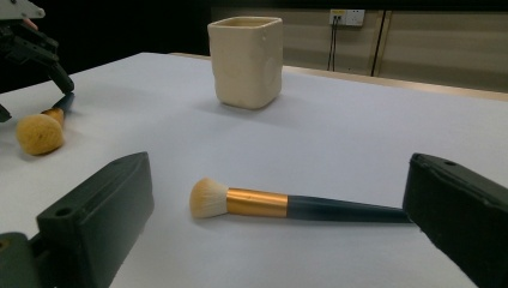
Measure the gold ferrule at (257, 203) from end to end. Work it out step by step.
Real size ≈ 4.5 cm
Endpoints: (227, 200), (287, 206)
Size in pixels = √((287 − 227)² + (206 − 200)²) = 60 px
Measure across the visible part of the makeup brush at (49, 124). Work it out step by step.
Real size ≈ 4.2 cm
Endpoints: (42, 112), (60, 144)
Size in pixels = √((60 − 42)² + (144 − 112)²) = 37 px
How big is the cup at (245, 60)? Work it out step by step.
Real size ≈ 13.5 cm
Endpoints: (245, 17), (245, 108)
Size in pixels = 108 − 17 = 91 px
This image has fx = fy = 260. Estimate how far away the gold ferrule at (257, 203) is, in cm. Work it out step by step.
Depth = focal length × real size / size in pixels = 260 × 4.5 / 60 = 19.5 cm
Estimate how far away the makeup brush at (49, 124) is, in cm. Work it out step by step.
Depth = focal length × real size / size in pixels = 260 × 4.2 / 37 = 29.5 cm
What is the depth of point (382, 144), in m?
0.28
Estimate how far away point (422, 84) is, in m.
0.47
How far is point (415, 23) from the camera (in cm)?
123.7
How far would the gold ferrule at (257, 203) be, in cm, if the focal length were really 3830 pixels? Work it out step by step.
Depth = focal length × real size / size in pixels = 3830 × 4.5 / 60 = 287.2 cm
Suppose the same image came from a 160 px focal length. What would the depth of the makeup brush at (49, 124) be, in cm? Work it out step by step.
Depth = focal length × real size / size in pixels = 160 × 4.2 / 37 = 18.2 cm
